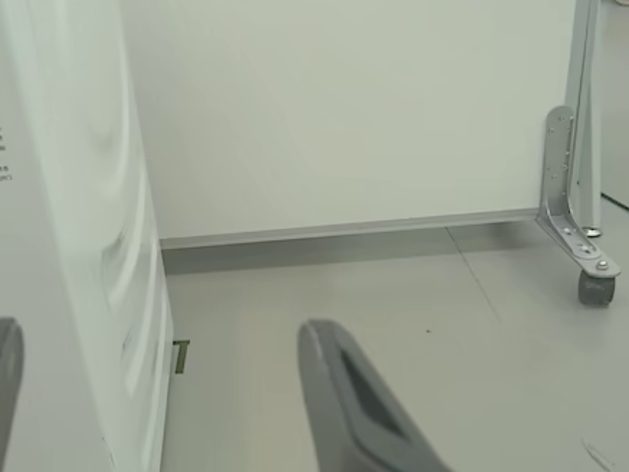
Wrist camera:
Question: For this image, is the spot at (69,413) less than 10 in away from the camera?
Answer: No

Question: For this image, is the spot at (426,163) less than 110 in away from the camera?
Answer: Yes

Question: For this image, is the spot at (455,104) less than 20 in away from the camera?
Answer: No

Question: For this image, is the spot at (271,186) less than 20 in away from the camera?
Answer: No

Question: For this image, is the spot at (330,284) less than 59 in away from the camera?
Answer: Yes

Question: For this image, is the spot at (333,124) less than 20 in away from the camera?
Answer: No

